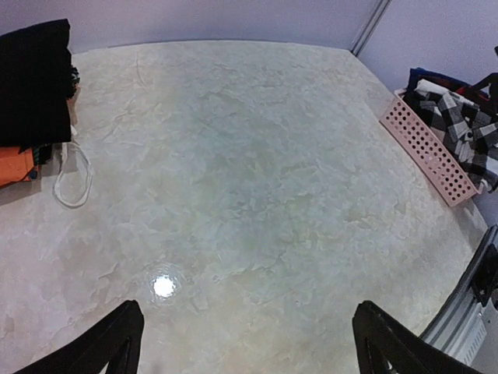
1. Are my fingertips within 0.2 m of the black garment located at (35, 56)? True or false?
False
